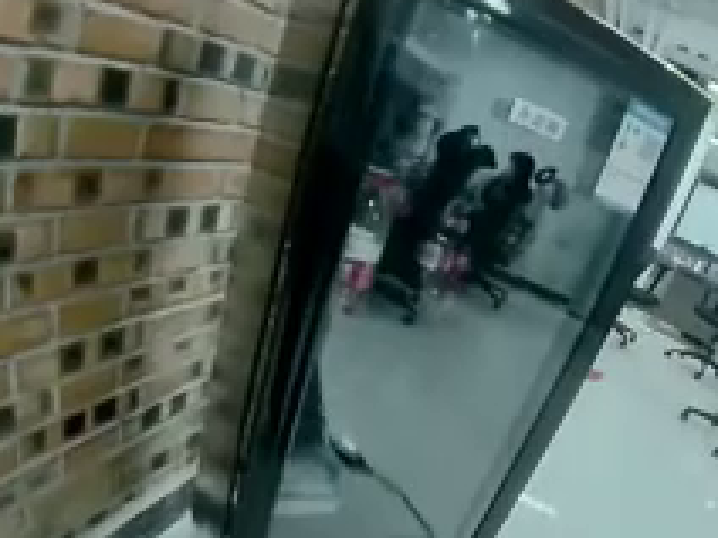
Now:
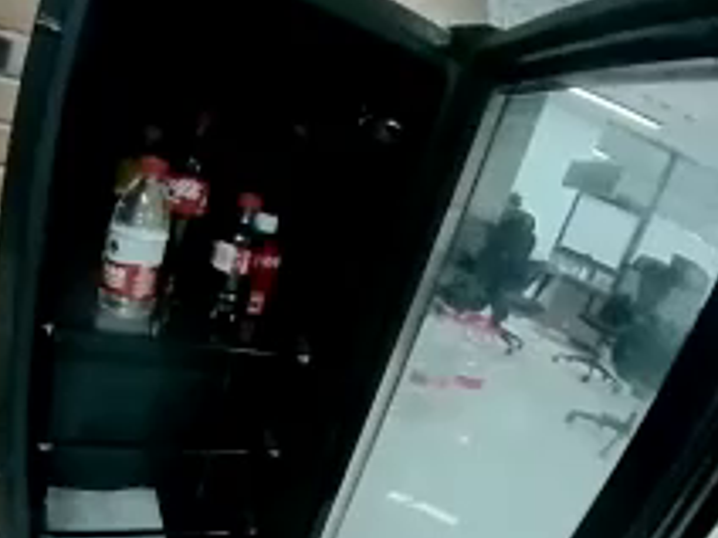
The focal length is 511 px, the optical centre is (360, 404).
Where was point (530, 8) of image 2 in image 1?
out of view
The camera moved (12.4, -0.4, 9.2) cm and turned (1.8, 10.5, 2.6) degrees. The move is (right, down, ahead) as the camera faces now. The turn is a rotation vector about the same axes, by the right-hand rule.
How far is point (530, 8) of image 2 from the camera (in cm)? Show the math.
Match in image 1: out of view, so can't triangulate
Depth ~ 367.4 cm
